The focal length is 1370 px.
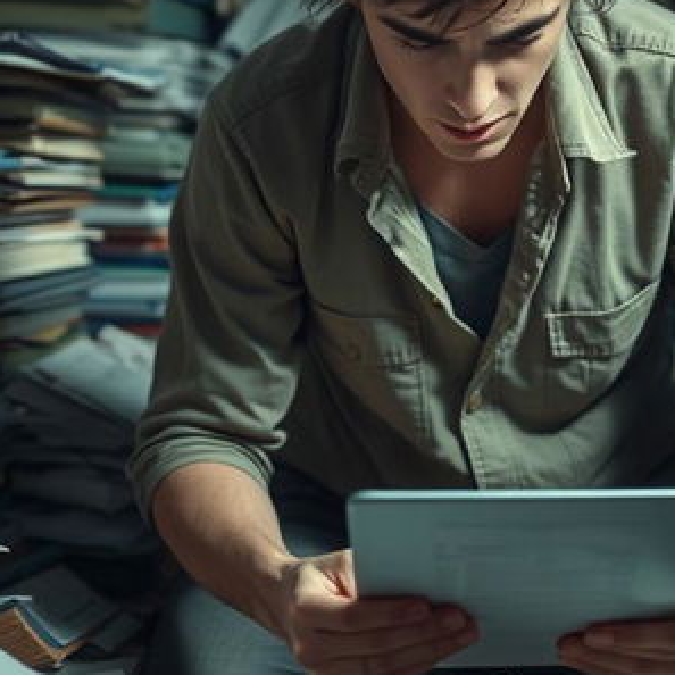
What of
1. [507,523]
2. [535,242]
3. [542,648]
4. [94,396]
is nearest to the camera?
[507,523]

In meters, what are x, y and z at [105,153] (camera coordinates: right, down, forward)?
(-0.37, -0.29, 2.22)

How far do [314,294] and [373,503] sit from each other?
0.54m

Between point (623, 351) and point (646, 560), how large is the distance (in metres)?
0.50

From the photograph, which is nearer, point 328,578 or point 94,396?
point 328,578

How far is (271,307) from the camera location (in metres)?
1.45

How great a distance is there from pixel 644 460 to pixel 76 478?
789 mm

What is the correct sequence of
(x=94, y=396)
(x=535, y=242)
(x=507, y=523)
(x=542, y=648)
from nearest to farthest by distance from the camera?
(x=507, y=523)
(x=542, y=648)
(x=535, y=242)
(x=94, y=396)

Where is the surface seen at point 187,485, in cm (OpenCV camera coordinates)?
(-14, 14, 137)

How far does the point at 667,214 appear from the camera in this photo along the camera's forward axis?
1.37m

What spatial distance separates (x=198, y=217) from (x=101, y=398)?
0.50 meters

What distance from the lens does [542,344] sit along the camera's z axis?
1409mm

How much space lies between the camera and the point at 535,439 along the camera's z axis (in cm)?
146

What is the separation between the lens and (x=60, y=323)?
206cm

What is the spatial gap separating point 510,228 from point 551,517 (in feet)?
1.83

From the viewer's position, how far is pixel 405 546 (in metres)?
0.98

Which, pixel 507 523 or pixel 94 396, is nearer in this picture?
pixel 507 523

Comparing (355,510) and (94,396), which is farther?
(94,396)

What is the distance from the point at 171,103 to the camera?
224cm

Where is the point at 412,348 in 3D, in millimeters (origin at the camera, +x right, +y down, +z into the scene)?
(78, 11, 1421)

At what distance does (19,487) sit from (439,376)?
773 mm

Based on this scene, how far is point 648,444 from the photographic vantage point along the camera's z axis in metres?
1.54

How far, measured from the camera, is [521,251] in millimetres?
1371
